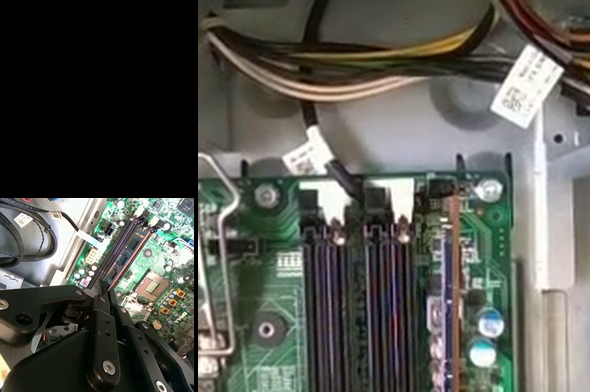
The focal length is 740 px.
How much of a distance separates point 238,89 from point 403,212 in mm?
72

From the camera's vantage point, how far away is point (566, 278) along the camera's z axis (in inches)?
9.66

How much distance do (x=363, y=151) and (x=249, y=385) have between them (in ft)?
0.284

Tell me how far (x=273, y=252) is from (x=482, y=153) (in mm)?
77

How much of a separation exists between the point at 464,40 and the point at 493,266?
73mm

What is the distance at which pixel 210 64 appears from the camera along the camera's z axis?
0.231 metres

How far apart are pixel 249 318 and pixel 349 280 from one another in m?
0.036

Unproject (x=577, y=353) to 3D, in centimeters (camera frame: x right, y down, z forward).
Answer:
(6.4, 5.5, 25.5)

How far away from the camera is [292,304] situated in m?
0.241

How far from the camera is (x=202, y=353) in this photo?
23.6cm

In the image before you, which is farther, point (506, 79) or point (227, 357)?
point (227, 357)

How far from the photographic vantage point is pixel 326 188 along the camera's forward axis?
0.234 meters

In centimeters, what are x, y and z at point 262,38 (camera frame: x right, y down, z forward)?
(-4.4, -5.2, 25.4)

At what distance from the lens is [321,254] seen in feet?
0.773

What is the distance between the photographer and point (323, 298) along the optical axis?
9.28 inches

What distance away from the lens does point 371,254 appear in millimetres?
235

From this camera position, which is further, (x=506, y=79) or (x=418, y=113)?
(x=418, y=113)

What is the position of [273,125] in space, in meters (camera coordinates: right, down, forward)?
(-0.040, -0.024, 0.253)

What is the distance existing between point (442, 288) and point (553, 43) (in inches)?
3.17

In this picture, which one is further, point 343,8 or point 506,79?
point 343,8

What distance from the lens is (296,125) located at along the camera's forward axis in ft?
0.828
